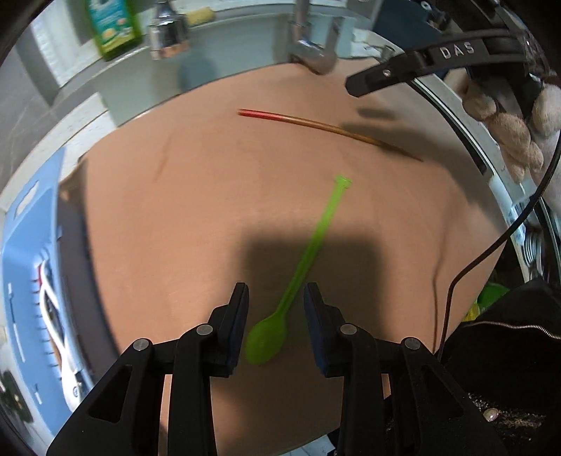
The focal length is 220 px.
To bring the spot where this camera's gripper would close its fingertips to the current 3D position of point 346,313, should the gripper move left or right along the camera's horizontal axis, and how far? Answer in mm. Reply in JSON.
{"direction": "right", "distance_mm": 55}

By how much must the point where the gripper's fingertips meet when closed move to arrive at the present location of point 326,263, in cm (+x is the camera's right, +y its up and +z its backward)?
(3.9, 1.0, -3.5)

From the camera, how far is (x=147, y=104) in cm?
24.7

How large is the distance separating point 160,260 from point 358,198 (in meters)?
0.18

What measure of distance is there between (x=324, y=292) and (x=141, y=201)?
18.2cm

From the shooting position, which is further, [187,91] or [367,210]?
[187,91]

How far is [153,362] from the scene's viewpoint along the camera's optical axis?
6.2cm

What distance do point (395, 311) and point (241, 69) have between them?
1.315 ft

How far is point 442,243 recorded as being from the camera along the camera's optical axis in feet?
0.58

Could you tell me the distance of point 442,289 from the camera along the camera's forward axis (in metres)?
0.16

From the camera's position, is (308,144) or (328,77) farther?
(328,77)

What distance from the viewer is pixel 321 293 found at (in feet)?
0.52

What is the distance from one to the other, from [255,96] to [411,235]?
23.2 centimetres

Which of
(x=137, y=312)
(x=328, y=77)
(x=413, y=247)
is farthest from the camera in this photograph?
(x=328, y=77)

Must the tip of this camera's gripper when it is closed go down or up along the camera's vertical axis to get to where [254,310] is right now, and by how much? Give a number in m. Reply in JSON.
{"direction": "down", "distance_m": 0.023}

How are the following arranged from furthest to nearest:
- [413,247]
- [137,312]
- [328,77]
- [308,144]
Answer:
[328,77]
[308,144]
[413,247]
[137,312]

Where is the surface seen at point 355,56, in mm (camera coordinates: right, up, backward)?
(178, 402, -345)

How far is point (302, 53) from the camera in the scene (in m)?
0.23

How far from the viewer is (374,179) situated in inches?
7.64

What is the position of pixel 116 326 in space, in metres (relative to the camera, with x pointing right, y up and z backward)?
(-0.144, -0.084, -0.140)

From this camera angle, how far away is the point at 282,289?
157 millimetres

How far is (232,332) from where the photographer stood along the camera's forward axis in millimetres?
80

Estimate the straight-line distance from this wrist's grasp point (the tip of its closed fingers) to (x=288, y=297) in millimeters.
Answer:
30

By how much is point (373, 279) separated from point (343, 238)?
0.04 m

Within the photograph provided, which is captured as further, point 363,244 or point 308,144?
point 308,144

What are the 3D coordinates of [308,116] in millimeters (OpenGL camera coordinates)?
(36, 131, -216)

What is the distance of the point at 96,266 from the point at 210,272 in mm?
128
